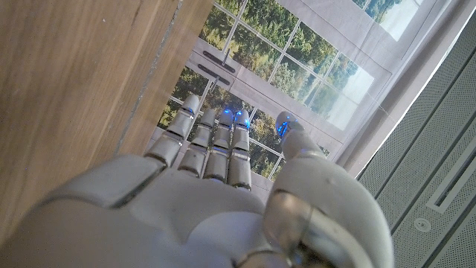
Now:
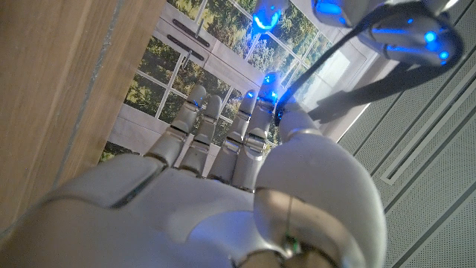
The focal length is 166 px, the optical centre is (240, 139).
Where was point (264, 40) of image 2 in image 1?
[285, 63]
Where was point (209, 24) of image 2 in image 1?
[234, 53]
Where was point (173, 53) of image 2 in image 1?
[202, 79]
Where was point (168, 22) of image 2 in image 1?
[199, 54]
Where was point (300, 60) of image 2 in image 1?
[321, 79]
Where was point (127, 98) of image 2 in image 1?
[160, 122]
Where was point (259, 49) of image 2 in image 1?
[280, 71]
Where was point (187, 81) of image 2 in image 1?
[214, 104]
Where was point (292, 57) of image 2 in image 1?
[314, 77]
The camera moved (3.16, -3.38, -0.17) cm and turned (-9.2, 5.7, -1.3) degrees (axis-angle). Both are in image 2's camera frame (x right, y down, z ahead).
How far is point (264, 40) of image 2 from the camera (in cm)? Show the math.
Match in image 1: (285, 63)
Lens distortion: small, but non-square pixels can throw off triangulation
Depth by eye ≈ 59.4 cm
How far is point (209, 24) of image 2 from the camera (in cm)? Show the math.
Match in image 1: (234, 53)
Lens distortion: small, but non-square pixels can throw off triangulation
Depth by eye ≈ 54.0 cm
